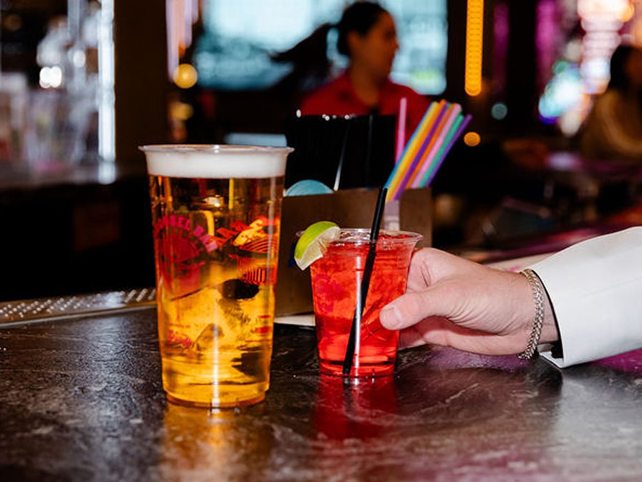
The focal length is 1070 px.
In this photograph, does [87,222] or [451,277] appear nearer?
[451,277]

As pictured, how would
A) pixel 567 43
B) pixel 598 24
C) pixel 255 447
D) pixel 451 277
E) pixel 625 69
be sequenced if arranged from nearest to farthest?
pixel 255 447
pixel 451 277
pixel 625 69
pixel 598 24
pixel 567 43

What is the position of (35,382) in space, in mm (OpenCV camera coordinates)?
(-246, 122, 909)

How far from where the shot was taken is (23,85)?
14.4ft

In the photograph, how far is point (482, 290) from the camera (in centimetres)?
96

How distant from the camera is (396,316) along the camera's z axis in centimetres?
90

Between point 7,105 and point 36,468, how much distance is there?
367 centimetres

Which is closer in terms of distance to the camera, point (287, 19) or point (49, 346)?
point (49, 346)

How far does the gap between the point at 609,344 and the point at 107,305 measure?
2.07 ft

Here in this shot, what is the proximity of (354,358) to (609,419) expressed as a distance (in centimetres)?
23

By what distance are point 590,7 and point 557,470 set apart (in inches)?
567

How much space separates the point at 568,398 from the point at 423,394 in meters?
0.12

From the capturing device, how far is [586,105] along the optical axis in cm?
1828

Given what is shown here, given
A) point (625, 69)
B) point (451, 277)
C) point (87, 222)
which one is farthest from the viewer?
point (625, 69)

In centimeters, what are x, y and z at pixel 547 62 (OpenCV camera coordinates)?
(404, -318, 1926)

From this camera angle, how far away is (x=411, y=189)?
53.5 inches

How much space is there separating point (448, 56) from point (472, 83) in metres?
0.24

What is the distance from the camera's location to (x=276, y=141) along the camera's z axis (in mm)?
6832

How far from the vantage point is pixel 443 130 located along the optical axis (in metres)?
1.22

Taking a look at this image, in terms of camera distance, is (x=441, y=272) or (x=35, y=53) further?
(x=35, y=53)

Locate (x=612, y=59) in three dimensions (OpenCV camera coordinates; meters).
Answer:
(1.73, -1.07, 6.41)

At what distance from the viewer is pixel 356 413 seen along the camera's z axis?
0.83m

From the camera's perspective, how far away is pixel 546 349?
1022mm
